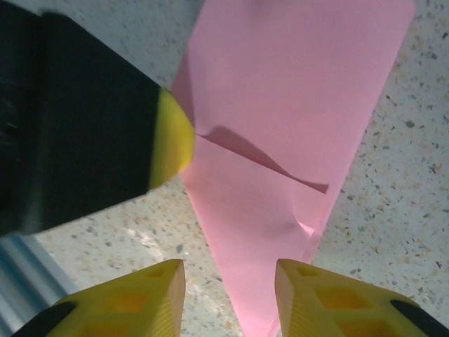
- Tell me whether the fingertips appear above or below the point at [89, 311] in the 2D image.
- Above
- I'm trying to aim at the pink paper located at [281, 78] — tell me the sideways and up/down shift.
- Right 3.0 centimeters; up 5.0 centimeters
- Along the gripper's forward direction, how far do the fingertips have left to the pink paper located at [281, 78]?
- 9.4 centimeters
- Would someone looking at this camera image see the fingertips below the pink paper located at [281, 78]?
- Yes
